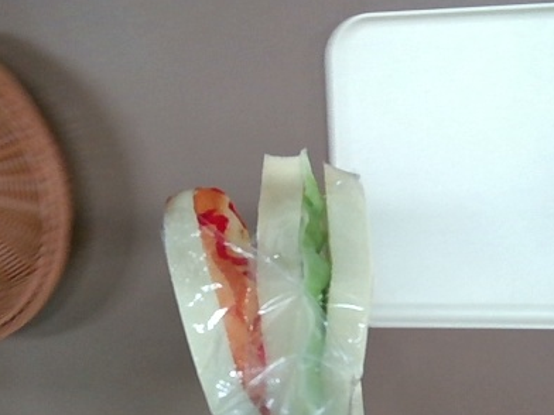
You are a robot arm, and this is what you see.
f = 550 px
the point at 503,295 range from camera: 460 millimeters.
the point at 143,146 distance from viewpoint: 517 millimeters.
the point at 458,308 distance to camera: 472 millimeters.
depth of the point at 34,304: 510 millimeters.
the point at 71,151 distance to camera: 535 millimeters.
